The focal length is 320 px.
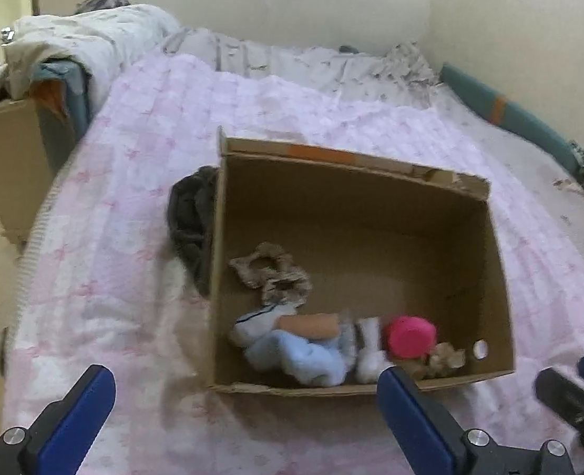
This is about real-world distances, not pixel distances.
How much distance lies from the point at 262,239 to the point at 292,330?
0.117m

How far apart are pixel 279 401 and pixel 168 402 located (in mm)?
96

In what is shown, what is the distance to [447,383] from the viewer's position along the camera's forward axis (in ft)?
0.719

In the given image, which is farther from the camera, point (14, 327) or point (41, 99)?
point (41, 99)

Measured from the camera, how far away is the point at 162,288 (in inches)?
12.72

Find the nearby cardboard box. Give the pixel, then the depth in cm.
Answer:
(359, 237), 36.9 cm

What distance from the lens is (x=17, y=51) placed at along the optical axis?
32.7 centimetres

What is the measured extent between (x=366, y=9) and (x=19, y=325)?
6.385 feet

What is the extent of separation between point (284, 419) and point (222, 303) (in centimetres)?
12.6

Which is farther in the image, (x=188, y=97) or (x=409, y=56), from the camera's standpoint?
(x=409, y=56)

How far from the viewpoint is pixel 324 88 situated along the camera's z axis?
3.243ft

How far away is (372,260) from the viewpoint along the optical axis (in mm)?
360

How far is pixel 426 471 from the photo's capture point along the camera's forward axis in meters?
0.066

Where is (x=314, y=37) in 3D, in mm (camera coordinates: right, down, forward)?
(159, -1091, 1521)

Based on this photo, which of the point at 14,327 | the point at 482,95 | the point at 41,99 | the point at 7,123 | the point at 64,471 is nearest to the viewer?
the point at 64,471

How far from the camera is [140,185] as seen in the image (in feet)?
1.394

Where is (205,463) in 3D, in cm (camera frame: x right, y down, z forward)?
(-6.1, 17.2, 19.7)

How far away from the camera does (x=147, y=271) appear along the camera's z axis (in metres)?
0.331

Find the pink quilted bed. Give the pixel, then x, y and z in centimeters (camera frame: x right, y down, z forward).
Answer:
(249,467), at (-2.7, 17.9, 20.6)
